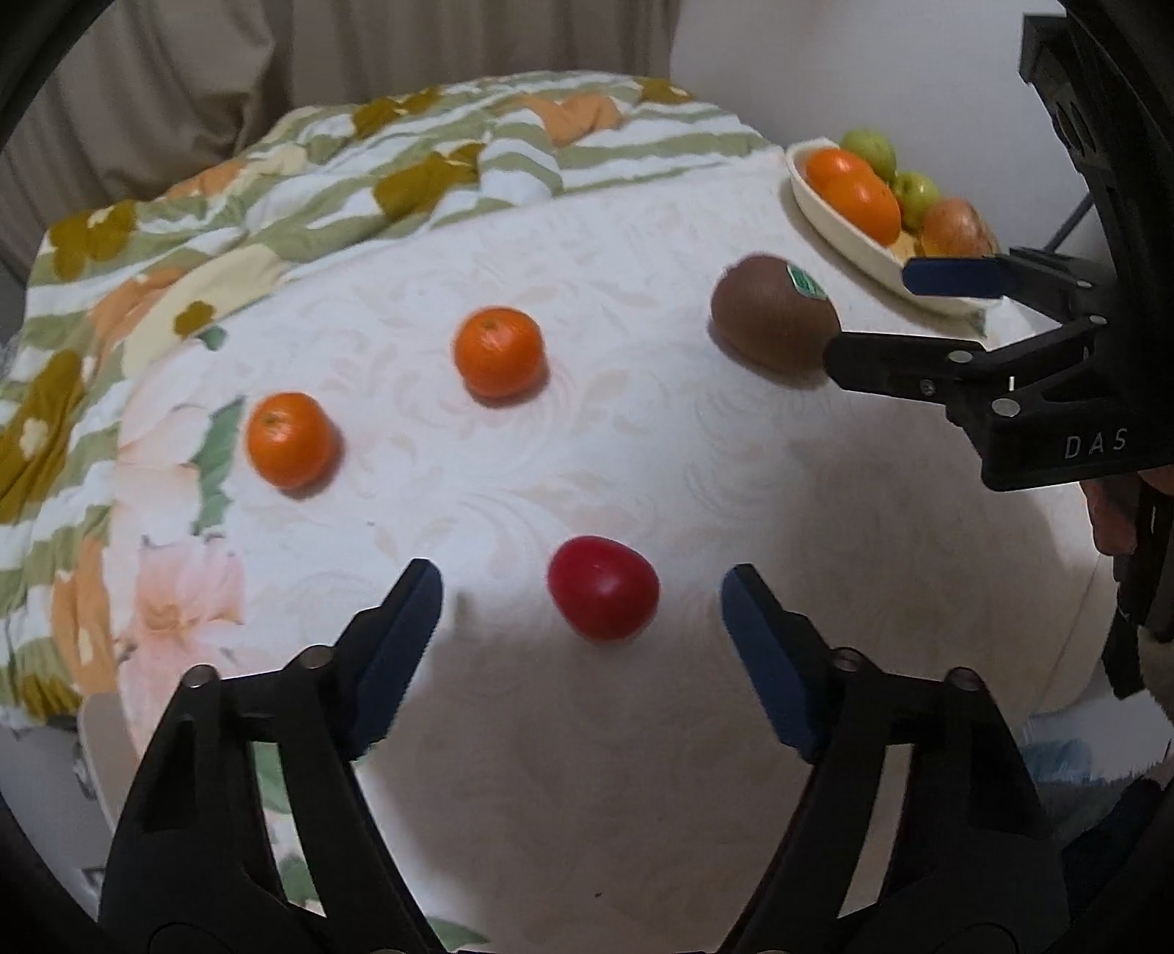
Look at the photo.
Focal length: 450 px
In the real world, how wide is the small red fruit at (603, 598) (cm)? Tell me briefly. It measures about 3.6 centimeters.
Let me know the depth of the small red fruit at (603, 598). Measure in cm. Tell me briefly. I'd say 12.4 centimeters.
distance the small red fruit at (603, 598) and the kiwi at (775, 318)
Measure in cm. Tell me briefly. Close to 13.0 centimeters.
How much distance separates the camera from the kiwi at (775, 318) (cm)? Tell me briefly. It's about 17.1 centimeters away.
